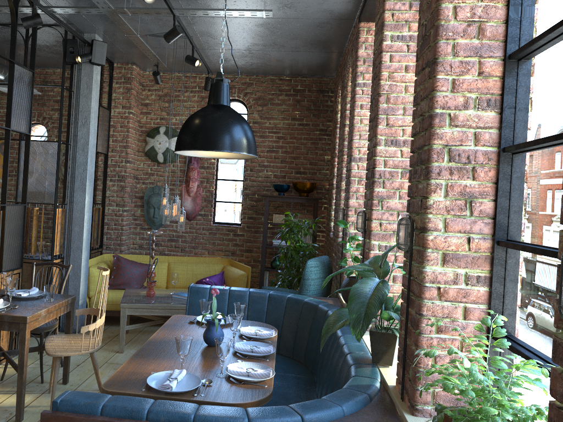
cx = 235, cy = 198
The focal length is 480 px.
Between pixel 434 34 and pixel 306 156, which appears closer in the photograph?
pixel 434 34

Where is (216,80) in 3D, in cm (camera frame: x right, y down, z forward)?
(-12, -73, 300)

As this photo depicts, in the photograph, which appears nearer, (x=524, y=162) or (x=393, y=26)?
(x=524, y=162)

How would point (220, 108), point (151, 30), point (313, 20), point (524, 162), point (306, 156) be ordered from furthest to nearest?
1. point (306, 156)
2. point (151, 30)
3. point (313, 20)
4. point (220, 108)
5. point (524, 162)

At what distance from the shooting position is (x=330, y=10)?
4.32 metres

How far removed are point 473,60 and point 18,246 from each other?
4072 mm

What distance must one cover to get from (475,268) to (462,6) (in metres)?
0.98

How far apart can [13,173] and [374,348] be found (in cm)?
619

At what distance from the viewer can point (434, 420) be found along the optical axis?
4.50 ft

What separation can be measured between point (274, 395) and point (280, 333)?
0.90 m

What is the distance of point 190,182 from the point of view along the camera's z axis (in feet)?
21.7

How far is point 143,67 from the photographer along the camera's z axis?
6657 mm

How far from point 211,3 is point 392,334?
3247mm

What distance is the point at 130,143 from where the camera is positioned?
650 centimetres

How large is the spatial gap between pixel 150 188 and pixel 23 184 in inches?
91.7

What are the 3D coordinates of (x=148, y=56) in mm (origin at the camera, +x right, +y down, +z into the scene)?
(-1014, -1649, 5638)

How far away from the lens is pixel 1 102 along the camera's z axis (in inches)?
279

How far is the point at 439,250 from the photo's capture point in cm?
183

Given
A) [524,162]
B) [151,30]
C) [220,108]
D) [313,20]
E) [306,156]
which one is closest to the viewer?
[524,162]

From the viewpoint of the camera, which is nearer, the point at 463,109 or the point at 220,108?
the point at 463,109

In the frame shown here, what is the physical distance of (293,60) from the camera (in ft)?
19.4

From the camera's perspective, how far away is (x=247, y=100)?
263 inches

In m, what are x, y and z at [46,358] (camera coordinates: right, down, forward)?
(-1.76, 1.50, 4.53)
